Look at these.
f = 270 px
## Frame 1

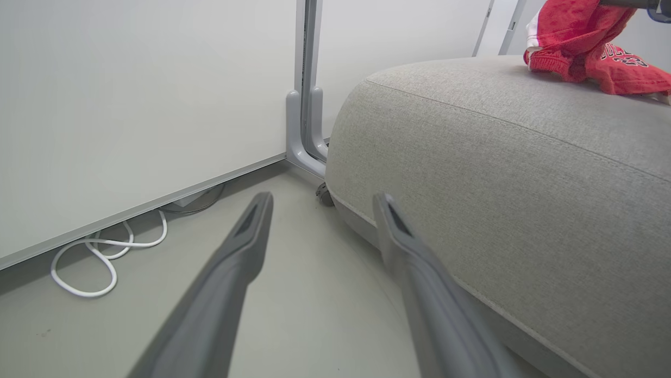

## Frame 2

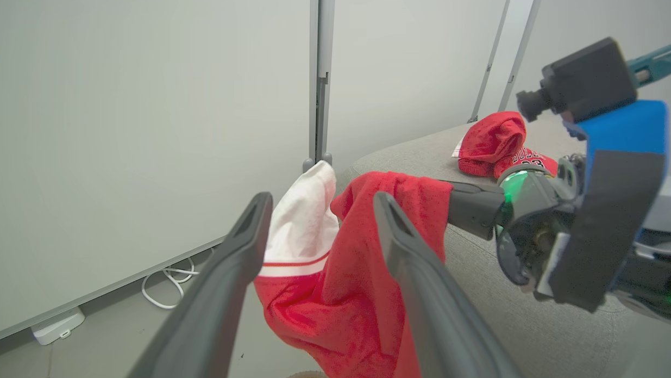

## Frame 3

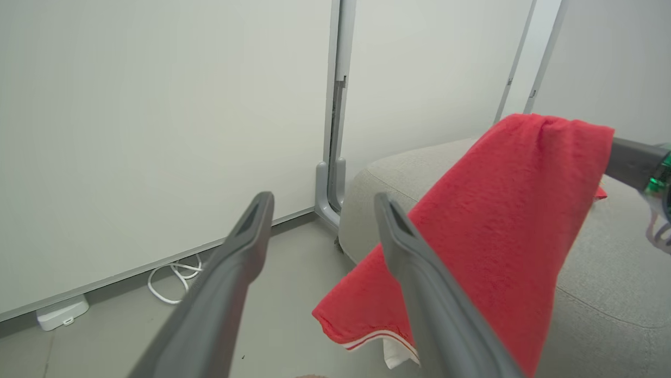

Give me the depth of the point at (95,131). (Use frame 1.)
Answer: 0.389 m
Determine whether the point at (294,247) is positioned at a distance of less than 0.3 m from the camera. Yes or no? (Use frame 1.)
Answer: no
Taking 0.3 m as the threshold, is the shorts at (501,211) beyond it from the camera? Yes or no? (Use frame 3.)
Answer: no
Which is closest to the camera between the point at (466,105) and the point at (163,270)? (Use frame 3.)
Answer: the point at (163,270)
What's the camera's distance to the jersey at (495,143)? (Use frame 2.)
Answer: 0.486 m
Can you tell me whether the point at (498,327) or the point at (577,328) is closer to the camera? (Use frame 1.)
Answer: the point at (577,328)
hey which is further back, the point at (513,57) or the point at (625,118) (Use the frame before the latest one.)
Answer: the point at (513,57)
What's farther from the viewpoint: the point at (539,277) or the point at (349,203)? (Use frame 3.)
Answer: the point at (349,203)
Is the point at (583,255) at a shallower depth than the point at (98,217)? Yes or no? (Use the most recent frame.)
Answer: yes
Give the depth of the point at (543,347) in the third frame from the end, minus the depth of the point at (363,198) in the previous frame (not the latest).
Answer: 0.142 m
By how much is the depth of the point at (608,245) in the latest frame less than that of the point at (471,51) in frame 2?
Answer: 0.856 m
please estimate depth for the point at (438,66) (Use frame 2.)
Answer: 1.102 m
